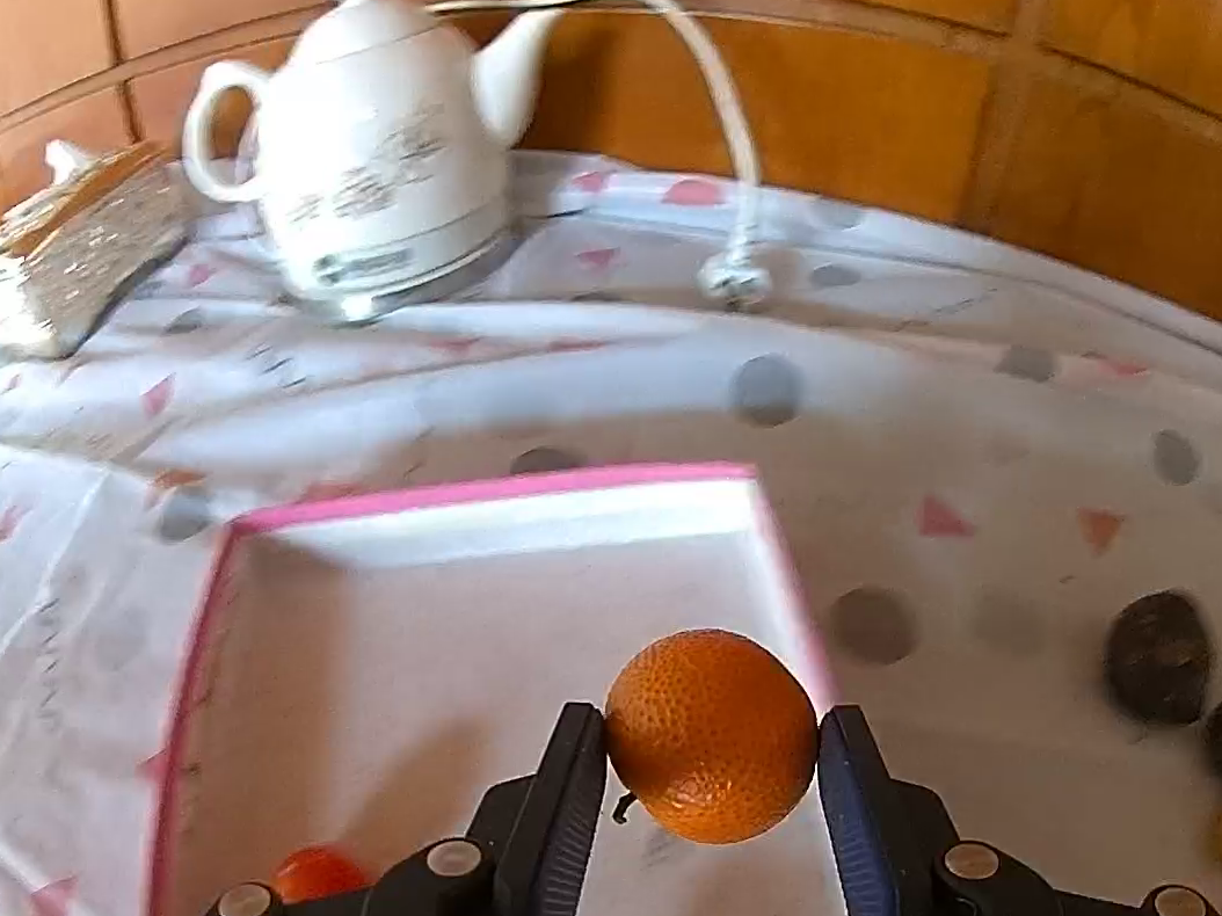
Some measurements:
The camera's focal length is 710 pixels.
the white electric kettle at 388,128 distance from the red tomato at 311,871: 32.5 cm.
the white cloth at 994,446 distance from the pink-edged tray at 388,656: 26.7 cm.
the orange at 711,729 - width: 3.3 cm.
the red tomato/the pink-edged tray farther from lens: The pink-edged tray.
